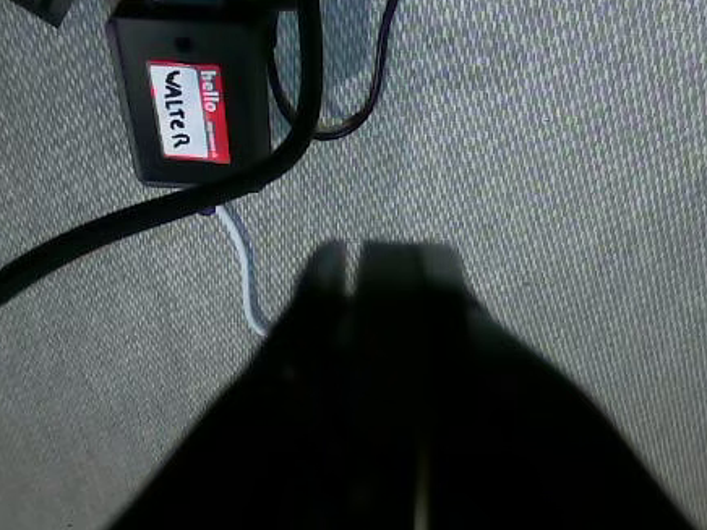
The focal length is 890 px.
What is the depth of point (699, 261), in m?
0.835
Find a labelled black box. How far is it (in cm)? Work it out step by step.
Pixel: (188, 109)
Endpoints: (189, 7), (189, 183)
Size in pixels = 183 − 7 = 176 px
Real size ≈ 12.4 cm
Depth = focal length × real size ÷ size in pixels = 890 × 12.4 ÷ 176 = 62.7 cm
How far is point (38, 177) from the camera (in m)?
0.785
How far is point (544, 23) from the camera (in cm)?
66.4
